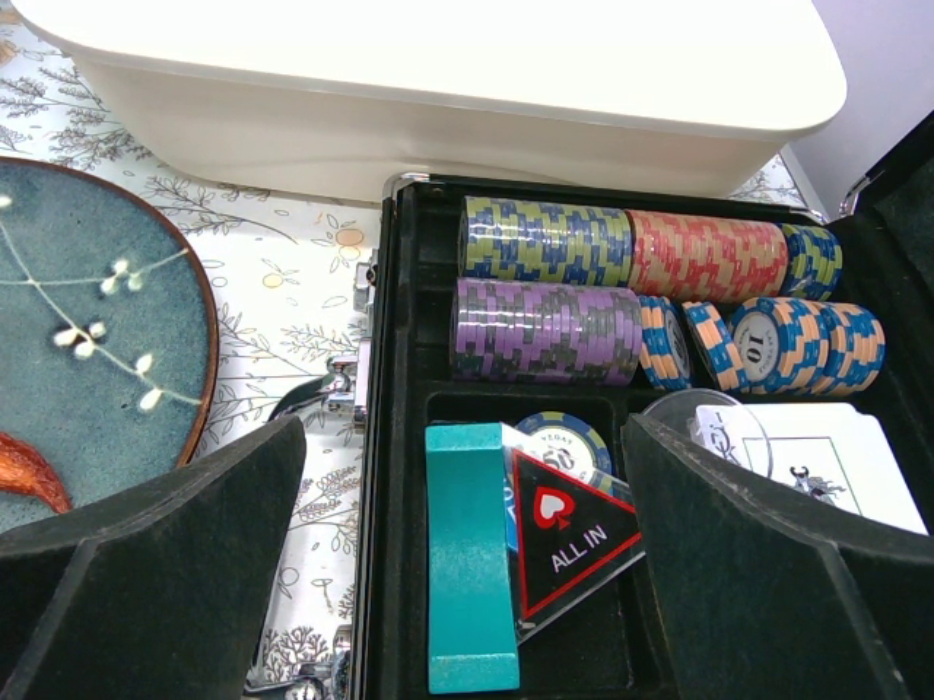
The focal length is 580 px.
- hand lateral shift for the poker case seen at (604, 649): right 4.5 centimeters
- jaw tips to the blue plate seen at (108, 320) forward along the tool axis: 6.7 centimeters
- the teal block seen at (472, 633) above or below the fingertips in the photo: below
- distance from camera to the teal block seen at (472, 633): 15.9 centimeters
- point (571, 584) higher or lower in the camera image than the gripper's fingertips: lower
